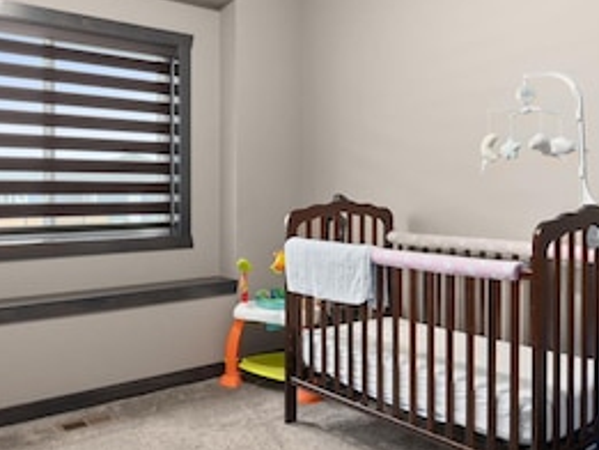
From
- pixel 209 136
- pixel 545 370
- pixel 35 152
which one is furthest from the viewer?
pixel 209 136

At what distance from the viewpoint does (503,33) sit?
273 cm

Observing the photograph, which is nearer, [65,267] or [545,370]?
[545,370]

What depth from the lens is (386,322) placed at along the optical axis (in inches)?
111

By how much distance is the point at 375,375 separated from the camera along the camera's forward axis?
2378mm

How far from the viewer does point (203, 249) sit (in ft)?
11.7

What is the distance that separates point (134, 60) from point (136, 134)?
1.26 ft

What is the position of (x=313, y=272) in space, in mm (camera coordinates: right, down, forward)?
(50, 181, 2489)

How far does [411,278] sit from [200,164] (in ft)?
5.57

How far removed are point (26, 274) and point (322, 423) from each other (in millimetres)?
1523

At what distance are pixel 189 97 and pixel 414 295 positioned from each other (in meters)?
1.88

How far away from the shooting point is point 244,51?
3479 millimetres

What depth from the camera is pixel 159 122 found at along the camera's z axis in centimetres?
341

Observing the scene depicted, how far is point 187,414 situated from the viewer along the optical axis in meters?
2.89

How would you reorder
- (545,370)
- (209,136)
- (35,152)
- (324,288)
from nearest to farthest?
(545,370), (324,288), (35,152), (209,136)

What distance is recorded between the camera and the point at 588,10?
2.45 metres

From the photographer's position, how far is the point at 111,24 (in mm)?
3115

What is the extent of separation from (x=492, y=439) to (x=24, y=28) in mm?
2603

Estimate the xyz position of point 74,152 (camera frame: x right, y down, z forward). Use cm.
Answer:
(-112, -36, 310)

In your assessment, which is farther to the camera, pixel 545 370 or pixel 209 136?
pixel 209 136

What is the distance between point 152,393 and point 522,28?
7.96 feet

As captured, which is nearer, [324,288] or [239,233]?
[324,288]

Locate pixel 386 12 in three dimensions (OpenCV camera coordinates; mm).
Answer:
(444, -1095, 3221)
